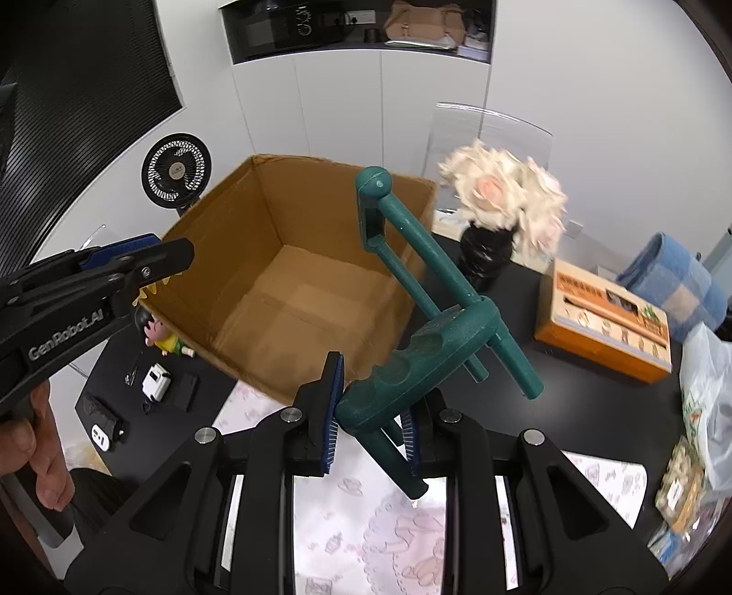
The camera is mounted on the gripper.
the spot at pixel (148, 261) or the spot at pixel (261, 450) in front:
spot at pixel (261, 450)
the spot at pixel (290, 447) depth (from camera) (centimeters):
6.8
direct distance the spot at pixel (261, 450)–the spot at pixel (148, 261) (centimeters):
10.5
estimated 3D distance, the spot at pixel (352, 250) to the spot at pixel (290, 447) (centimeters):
42.2
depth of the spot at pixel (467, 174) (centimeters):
33.0
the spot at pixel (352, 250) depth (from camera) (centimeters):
47.5
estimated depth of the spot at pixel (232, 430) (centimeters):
36.1
